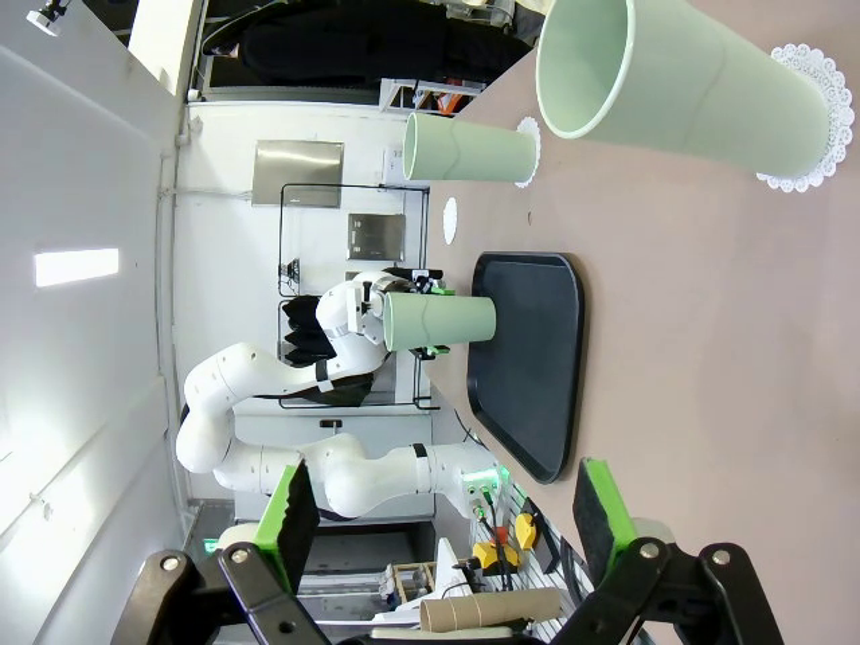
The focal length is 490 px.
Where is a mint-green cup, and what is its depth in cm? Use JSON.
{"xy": [417, 321], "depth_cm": 69.8}
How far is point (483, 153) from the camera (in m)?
0.562
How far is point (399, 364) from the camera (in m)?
4.571
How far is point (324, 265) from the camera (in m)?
4.249
